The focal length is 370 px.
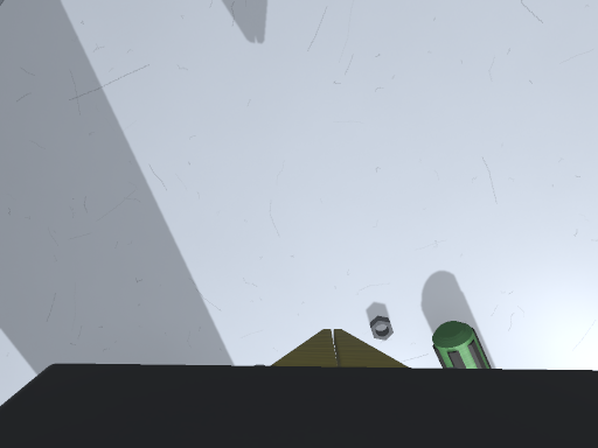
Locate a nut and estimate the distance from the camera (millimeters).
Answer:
(384,333), 181 millimeters

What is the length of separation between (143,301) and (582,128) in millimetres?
213

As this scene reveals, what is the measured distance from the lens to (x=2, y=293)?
7.53 inches

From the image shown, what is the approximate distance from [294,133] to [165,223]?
74 millimetres

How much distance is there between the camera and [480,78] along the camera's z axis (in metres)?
0.153

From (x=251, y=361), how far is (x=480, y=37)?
0.588 feet

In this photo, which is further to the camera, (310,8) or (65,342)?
(65,342)

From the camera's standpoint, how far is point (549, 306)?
17.5cm

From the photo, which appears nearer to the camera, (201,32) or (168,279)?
(201,32)

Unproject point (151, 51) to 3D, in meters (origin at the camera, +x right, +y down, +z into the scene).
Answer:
(-0.062, -0.073, 0.158)

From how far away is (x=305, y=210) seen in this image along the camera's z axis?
0.171 meters

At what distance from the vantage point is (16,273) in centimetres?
18.8

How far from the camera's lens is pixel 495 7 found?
14.7 centimetres

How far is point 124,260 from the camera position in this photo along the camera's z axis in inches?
7.19

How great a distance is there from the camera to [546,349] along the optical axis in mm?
181

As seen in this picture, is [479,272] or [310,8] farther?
[479,272]

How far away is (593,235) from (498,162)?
0.181ft

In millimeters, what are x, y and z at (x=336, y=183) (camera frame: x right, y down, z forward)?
(17, -18, 167)
